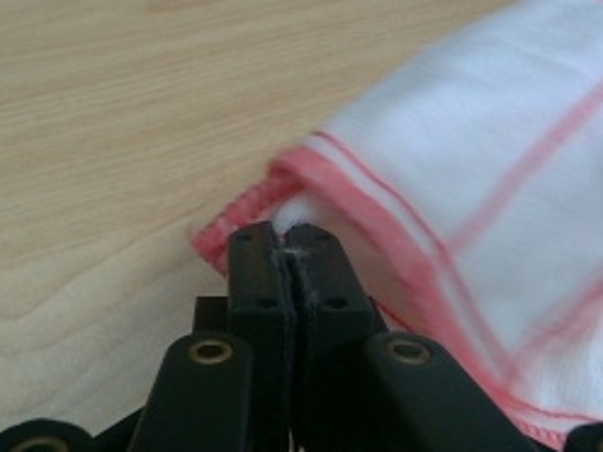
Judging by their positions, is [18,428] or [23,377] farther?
[23,377]

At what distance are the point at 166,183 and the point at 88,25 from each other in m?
0.080

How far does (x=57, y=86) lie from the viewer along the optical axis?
0.172 m

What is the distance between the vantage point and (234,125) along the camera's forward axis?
0.172 metres

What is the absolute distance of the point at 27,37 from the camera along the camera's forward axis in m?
0.183

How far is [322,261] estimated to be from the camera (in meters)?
0.093

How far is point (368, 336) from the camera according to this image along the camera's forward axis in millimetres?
79

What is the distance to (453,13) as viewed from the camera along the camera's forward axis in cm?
21.6

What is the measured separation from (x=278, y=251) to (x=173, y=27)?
13.2cm

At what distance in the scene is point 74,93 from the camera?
171mm

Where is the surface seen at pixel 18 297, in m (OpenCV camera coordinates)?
(-0.075, 0.019, 0.130)

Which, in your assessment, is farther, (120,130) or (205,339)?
(120,130)

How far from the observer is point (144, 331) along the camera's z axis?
13.0cm

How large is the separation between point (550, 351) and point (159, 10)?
0.172m

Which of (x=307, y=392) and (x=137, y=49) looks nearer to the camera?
(x=307, y=392)

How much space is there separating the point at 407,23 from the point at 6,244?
0.533ft

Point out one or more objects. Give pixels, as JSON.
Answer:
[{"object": "cloth", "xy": [540, 202]}]

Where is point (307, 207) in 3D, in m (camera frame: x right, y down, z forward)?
(0.001, -0.004, 0.112)
